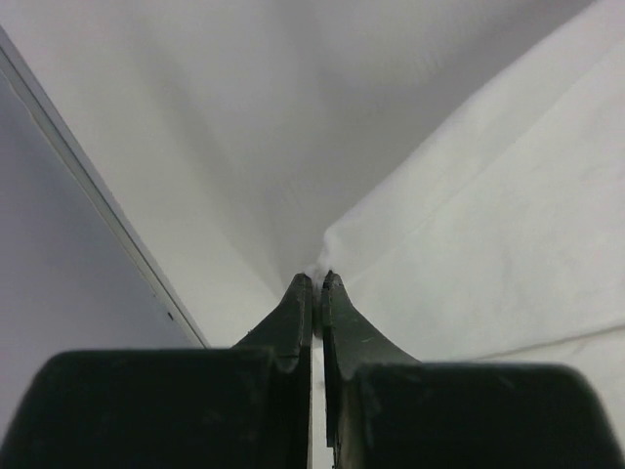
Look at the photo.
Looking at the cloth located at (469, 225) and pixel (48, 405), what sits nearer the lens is pixel (48, 405).
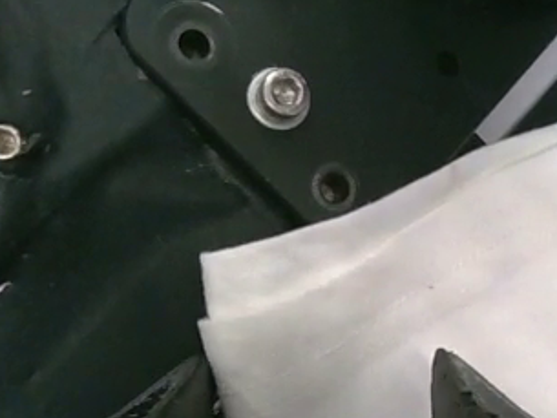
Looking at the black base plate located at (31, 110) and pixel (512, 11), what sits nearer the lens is the black base plate located at (31, 110).
